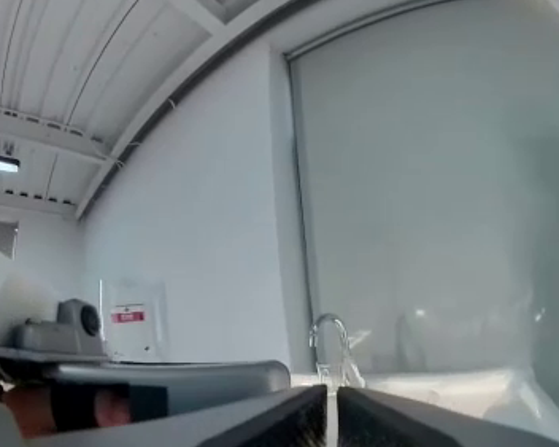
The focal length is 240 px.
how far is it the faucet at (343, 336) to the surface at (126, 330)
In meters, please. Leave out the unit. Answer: 1.262
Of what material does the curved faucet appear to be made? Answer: The faucet appears to be made of shiny, chrome-like metal.
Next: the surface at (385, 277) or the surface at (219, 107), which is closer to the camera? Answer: surface at (385, 277)
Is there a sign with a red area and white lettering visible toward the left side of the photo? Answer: Yes, there is.
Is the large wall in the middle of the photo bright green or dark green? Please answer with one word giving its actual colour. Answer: White
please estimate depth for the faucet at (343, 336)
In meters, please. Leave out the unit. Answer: 0.594
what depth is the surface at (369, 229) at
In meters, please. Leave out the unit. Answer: 0.830
